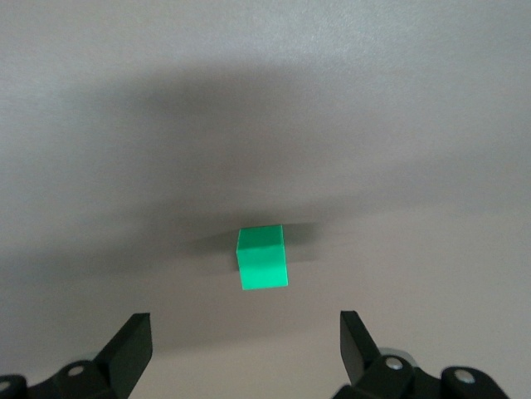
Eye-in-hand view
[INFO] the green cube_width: 0.04 metres
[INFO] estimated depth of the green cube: 0.24 metres
